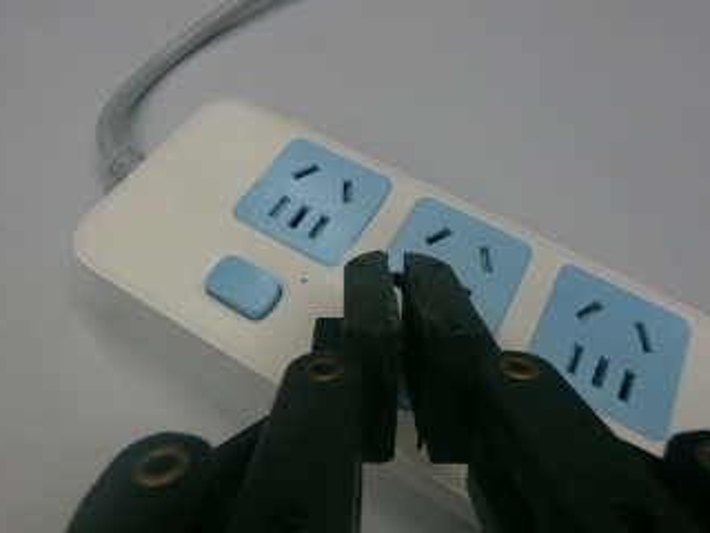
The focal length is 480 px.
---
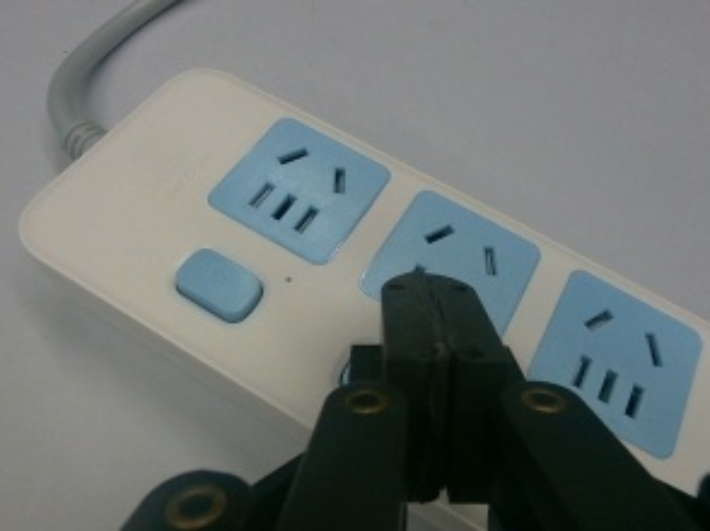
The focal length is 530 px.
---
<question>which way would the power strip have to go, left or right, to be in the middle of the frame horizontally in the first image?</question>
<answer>right</answer>
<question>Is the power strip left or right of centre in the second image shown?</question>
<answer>left</answer>
